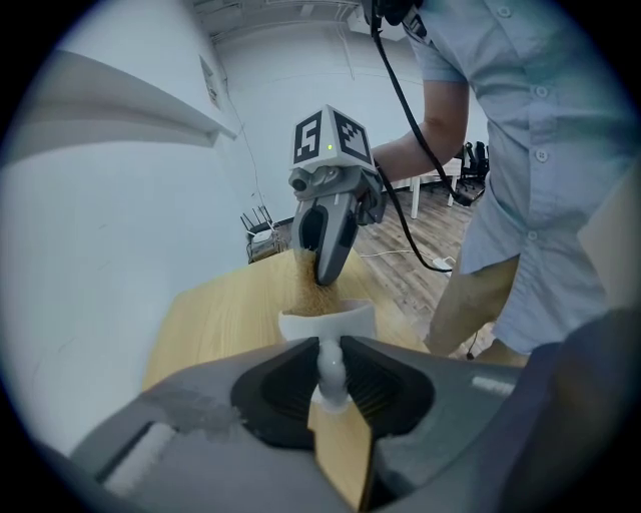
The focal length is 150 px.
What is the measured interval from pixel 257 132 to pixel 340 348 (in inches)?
90.02

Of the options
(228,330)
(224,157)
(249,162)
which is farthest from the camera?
(249,162)

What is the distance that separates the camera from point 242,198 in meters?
1.568

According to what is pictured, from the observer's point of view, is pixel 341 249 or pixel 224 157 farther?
pixel 224 157

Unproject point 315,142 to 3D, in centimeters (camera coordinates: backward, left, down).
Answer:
(-13.5, 0.8, -12.2)

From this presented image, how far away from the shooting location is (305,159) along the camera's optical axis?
0.491ft

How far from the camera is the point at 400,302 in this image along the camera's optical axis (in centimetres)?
92.2

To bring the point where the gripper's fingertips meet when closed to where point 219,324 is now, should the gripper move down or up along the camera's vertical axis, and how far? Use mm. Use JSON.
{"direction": "down", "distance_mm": 87}

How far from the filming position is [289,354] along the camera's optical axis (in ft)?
0.243

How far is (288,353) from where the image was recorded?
7.5cm

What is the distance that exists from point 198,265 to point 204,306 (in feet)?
1.373

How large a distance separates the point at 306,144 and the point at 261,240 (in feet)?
4.132

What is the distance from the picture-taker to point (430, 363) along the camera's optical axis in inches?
1.97

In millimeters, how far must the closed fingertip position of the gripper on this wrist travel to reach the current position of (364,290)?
170

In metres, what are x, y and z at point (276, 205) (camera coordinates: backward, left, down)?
(-2.036, 0.670, -0.758)

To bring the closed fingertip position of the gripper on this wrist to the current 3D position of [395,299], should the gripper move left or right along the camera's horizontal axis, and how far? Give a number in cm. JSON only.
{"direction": "right", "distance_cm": 47.3}

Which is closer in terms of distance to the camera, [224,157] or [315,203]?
[315,203]

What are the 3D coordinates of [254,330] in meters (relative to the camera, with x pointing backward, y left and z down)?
(-0.250, 0.127, 0.132)

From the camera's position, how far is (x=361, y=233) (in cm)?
160.3

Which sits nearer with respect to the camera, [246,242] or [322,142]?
[322,142]

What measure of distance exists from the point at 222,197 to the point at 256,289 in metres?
1.169

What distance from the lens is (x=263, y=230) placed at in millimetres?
1476

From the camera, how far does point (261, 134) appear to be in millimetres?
1490

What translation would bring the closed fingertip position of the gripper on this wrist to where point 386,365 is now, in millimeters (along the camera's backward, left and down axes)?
(52, -21, -4)

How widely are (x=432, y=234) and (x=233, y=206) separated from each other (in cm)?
196.4

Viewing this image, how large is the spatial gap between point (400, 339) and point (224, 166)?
184.7 centimetres

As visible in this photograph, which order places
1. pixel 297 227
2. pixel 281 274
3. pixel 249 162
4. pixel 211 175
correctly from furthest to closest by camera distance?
1. pixel 249 162
2. pixel 211 175
3. pixel 281 274
4. pixel 297 227
